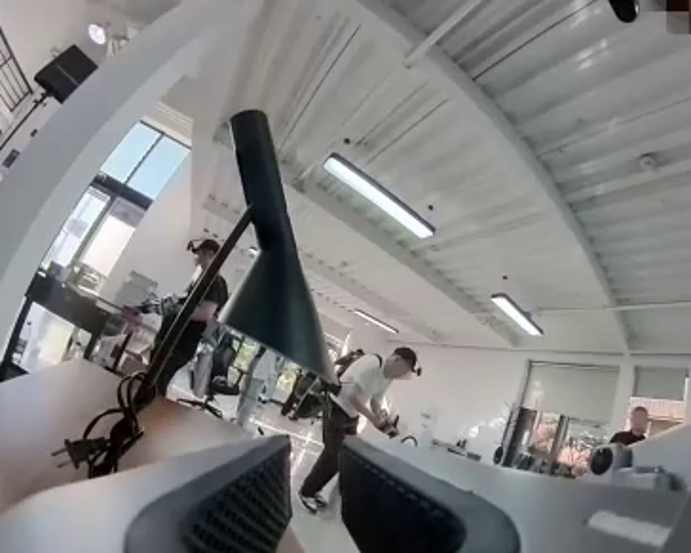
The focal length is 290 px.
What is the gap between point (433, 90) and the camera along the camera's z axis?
68.57 inches

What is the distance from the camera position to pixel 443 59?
144.5cm

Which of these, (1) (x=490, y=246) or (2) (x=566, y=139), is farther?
(1) (x=490, y=246)

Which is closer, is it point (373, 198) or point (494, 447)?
point (373, 198)

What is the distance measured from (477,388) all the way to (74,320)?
5.57 m

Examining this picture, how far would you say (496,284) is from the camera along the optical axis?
142.16 inches

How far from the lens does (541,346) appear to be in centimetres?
447.7

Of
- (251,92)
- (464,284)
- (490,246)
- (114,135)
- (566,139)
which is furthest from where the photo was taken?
(464,284)

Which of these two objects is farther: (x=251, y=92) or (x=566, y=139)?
(x=251, y=92)

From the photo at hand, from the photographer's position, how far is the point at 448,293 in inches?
157.56

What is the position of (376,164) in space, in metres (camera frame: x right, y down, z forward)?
(0.298, -1.042, 2.595)

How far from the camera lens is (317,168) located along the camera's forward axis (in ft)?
9.45

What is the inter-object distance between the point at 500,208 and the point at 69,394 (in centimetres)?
300.5

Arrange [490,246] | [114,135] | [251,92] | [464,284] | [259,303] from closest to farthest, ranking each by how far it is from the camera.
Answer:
[259,303]
[114,135]
[251,92]
[490,246]
[464,284]

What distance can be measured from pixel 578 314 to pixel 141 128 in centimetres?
941.8

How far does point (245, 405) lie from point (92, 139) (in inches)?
125.08

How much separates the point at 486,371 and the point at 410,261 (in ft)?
9.14

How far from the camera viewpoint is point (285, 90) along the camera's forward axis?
213.2 cm

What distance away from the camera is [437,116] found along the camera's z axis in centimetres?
191.9

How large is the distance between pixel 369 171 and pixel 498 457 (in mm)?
4689

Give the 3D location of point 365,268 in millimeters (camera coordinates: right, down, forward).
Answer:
(331, -129, 4744)

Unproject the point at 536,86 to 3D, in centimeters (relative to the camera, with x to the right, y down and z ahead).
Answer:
(116.1, -115.1, 142.1)

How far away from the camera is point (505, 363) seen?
465.0cm
